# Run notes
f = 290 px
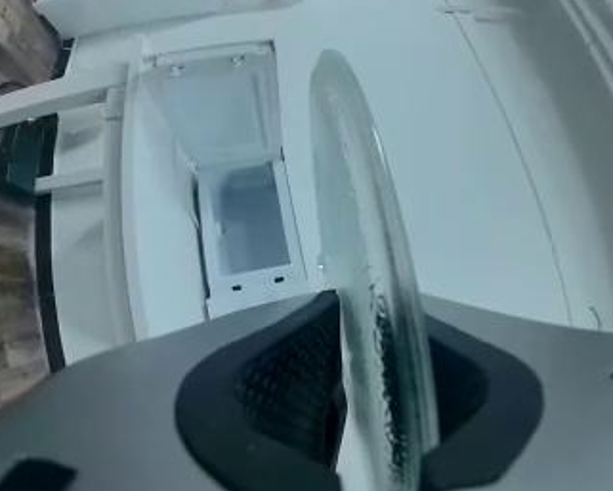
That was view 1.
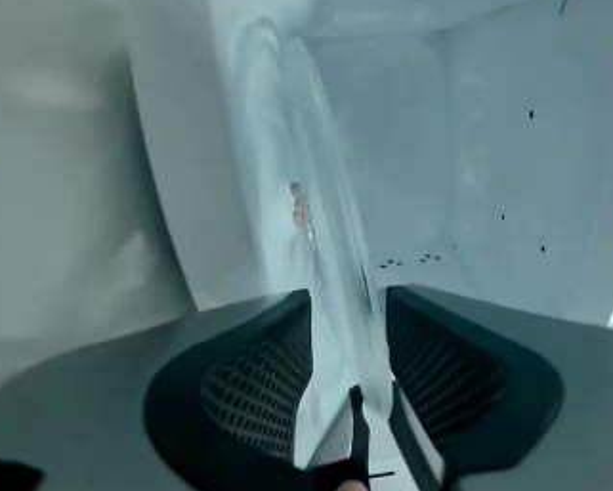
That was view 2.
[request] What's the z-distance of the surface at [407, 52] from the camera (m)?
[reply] 0.246
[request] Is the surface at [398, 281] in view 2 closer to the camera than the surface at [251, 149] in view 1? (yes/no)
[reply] yes
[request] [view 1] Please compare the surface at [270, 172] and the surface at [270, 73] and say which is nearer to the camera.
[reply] surface at [270, 73]
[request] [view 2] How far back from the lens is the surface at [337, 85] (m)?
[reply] 0.269
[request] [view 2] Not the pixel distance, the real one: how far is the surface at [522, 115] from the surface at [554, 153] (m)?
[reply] 0.045
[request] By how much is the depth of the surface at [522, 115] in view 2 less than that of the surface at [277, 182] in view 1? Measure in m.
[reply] 0.588
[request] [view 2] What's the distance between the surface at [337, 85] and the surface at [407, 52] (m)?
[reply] 0.087
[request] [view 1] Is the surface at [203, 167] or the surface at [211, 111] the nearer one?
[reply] surface at [211, 111]
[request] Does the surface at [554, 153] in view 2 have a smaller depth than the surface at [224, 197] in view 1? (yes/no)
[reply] yes
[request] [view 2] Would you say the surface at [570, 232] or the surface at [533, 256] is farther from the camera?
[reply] surface at [533, 256]
